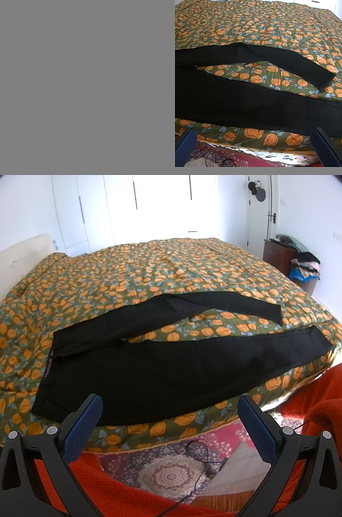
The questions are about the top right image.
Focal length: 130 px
The surface at (294, 75) and the surface at (227, 31) sit about fifty-seven centimetres from each other.
In camera coordinates, the surface at (242, 107) has a depth of thirty-eight centimetres.
From the camera's viewpoint, the farther of the surface at (227, 31) and the surface at (294, 75) is the surface at (227, 31).
Looking through the camera, the surface at (256, 164) is about sixty-six centimetres away.
From the camera's viewpoint, the closer of the surface at (281, 95) and the surface at (217, 134) is the surface at (217, 134).
Measured from the camera, the surface at (304, 9) is one hundred thirty-three centimetres away.
The straight-line distance between the surface at (242, 107) and the surface at (256, 164) is forty-eight centimetres.
